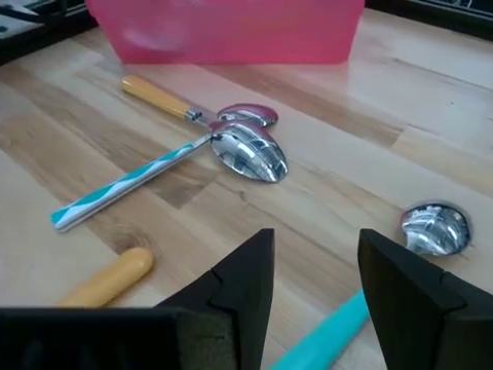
- Going 7 centimetres along the direction the fingers point: short of the orange handle at (118,276) still?
(A) Yes
(B) No
- (B)
- Should the end effector go left or right so it's aligned with the orange handle at (118,276)?
(A) right
(B) left
- (B)
- how far is the teal handle at (316,353) in front of gripper along the direction its pointing
Answer in centimeters.
- 1.7 centimetres
- What side-to-side motion aligns the claw with the teal-striped handle at (72,214)?
(A) 14.1 centimetres to the left
(B) 14.1 centimetres to the right
- (A)
